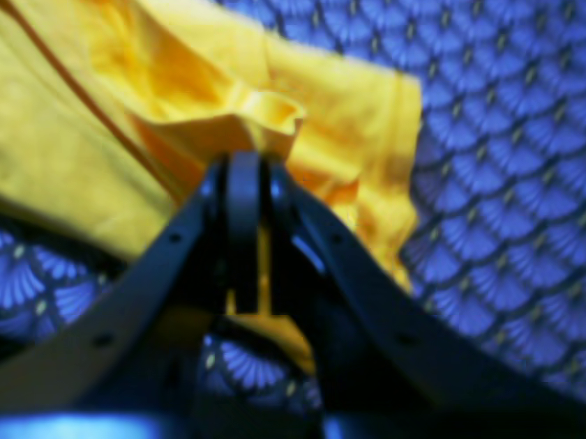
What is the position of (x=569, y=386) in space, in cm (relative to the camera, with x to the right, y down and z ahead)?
(13.9, 8.4, 20.7)

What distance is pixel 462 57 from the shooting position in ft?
0.798

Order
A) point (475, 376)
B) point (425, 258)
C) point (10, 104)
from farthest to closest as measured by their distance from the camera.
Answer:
point (425, 258) > point (10, 104) > point (475, 376)

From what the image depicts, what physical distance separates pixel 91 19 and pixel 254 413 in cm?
19.6

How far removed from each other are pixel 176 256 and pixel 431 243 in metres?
0.166

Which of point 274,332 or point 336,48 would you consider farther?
point 336,48

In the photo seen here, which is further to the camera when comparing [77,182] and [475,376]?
[77,182]

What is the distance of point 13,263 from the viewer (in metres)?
0.162

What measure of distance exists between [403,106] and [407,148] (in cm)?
2.0

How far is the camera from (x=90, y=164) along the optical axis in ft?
0.512

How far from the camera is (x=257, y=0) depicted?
0.722 feet

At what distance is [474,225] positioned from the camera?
0.716 feet

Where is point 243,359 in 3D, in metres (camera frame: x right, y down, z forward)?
(-0.024, 0.066, 0.180)

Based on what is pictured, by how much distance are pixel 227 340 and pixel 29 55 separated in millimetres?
156

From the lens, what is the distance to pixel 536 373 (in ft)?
0.671

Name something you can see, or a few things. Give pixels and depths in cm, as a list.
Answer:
- T-shirt (21, 111): 15.0 cm

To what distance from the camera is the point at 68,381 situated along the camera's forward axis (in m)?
0.047

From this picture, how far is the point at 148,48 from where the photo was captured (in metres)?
0.169
